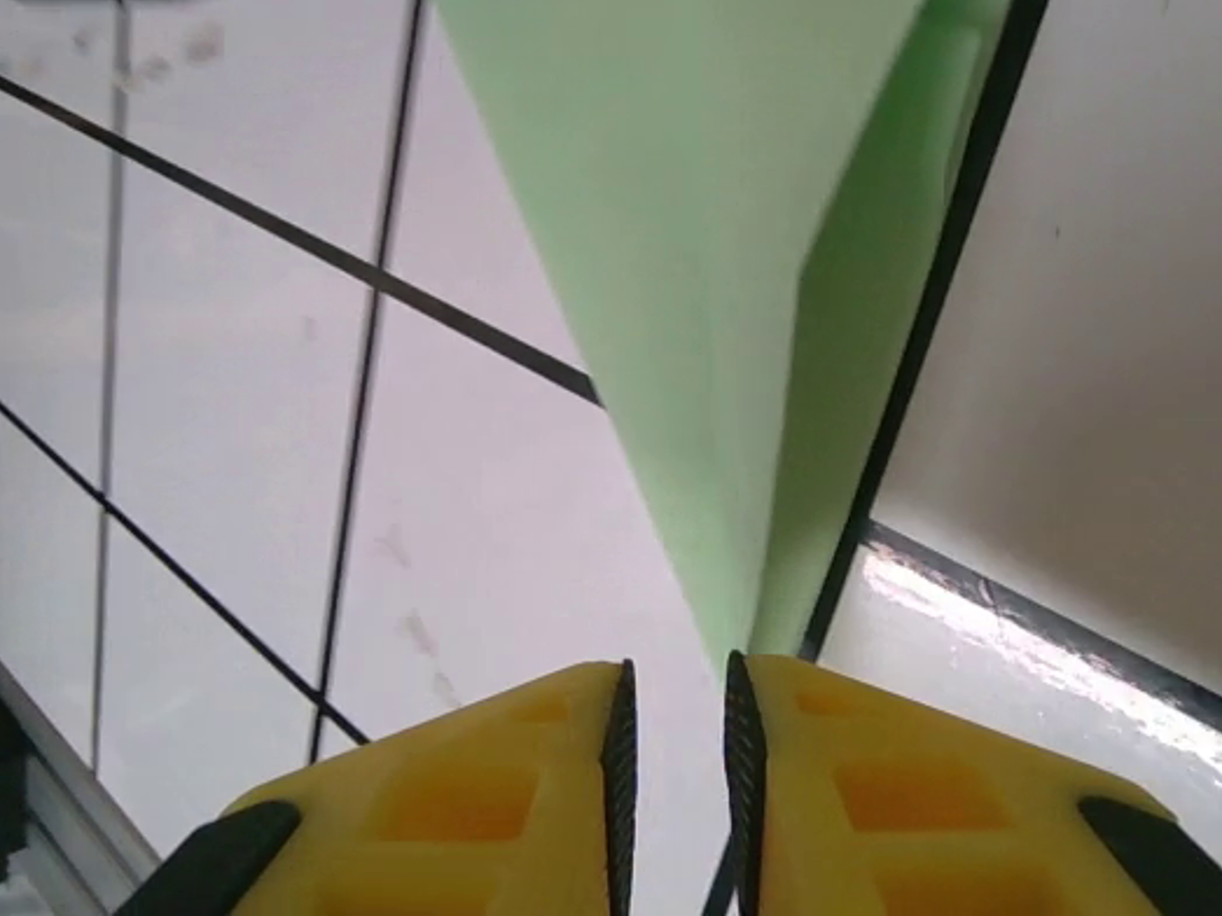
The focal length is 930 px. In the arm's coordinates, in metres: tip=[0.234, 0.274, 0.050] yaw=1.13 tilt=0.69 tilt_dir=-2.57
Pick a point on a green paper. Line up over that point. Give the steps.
Green paper: at (723, 10)
Spot straight below the gripper: (849, 587)
Gap right in the image: about -0.017 m
Gap up in the image: about 0.078 m
Image right, in the arm's axes = (cos(yaw), sin(yaw)) = (cos(1.13), sin(1.13)) = (0.427, 0.904)
Image up, in the arm's axes = (-sin(yaw), cos(yaw)) = (-0.904, 0.427)
Move = gap right * image right + gap up * image up = -0.017 * (0.427, 0.904) + 0.078 * (-0.904, 0.427) = (-0.078, 0.018) m
Target = tip + move = (0.234, 0.274) + (-0.078, 0.018) = (0.156, 0.292) m
Distance to move = sqrt((-0.078)^2 + 0.018^2) = 0.080 m
Lined up before moving (within 0.02 m)? 0.080 >= 0.02, so no
